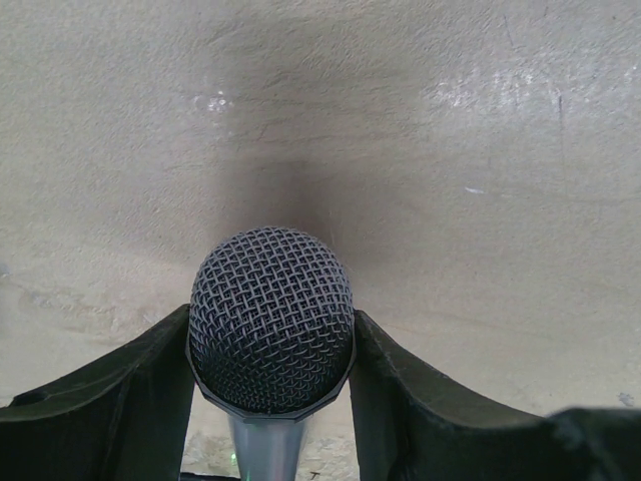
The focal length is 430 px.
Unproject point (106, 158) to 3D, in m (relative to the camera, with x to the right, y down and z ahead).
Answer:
(-0.067, -0.025, 0.131)

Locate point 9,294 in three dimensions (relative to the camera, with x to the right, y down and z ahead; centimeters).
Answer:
(-13.8, 2.4, 18.2)

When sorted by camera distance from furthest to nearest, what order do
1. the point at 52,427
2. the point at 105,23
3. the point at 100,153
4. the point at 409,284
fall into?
the point at 409,284
the point at 100,153
the point at 105,23
the point at 52,427

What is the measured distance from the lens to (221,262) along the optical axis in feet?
0.36

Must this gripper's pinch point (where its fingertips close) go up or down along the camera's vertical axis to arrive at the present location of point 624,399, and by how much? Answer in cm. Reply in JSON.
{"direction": "down", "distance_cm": 4.5}

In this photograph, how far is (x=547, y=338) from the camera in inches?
6.73

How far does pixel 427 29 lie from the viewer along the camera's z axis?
101 mm

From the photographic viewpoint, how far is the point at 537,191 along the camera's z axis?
0.13 metres

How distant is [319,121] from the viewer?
11.8 cm

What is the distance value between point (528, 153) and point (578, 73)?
2.2cm

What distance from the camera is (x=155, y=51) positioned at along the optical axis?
10.8cm

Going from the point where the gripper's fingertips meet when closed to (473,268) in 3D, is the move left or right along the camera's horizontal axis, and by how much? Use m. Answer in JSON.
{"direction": "right", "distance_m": 0.068}

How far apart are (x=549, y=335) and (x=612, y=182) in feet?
0.23

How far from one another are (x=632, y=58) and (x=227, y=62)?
0.10m

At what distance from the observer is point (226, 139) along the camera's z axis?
12.3 centimetres

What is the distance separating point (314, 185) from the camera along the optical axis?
0.432 feet

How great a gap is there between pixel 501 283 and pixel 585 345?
2.03 inches

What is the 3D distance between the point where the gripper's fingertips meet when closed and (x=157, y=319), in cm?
6.8

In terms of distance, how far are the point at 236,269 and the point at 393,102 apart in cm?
5.9

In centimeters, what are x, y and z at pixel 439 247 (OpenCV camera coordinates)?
(3.9, 0.2, 14.4)

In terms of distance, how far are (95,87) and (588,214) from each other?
147mm

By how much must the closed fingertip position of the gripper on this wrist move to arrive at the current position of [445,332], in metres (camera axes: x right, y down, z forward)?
(0.065, 0.011, 0.026)

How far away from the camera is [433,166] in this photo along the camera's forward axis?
12.5 cm

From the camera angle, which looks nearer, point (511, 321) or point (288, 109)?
point (288, 109)

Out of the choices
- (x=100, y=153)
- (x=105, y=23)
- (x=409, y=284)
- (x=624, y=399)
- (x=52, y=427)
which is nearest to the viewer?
(x=52, y=427)

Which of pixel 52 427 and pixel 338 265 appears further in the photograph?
pixel 338 265

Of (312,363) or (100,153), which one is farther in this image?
(100,153)
